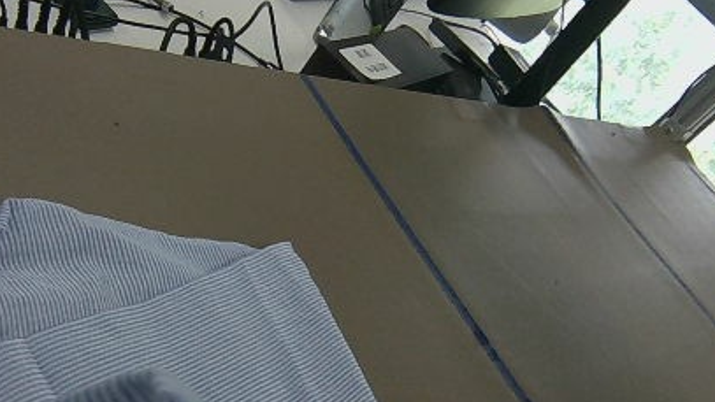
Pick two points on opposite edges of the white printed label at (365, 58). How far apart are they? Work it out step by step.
Physical size ≈ 5.1 cm
Opposite edges: (353, 45), (385, 78)
Size in pixels = √((385 - 353)² + (78 - 45)²) = 46 px
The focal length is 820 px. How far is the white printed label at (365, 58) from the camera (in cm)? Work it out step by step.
Depth = focal length × physical size / size in pixels = 820 × 5.1 / 46 = 90.9 cm
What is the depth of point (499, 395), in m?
0.534
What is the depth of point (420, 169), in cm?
69.1
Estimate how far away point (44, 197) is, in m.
0.425
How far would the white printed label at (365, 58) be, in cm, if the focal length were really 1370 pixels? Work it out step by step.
Depth = focal length × physical size / size in pixels = 1370 × 5.1 / 46 = 151.9 cm
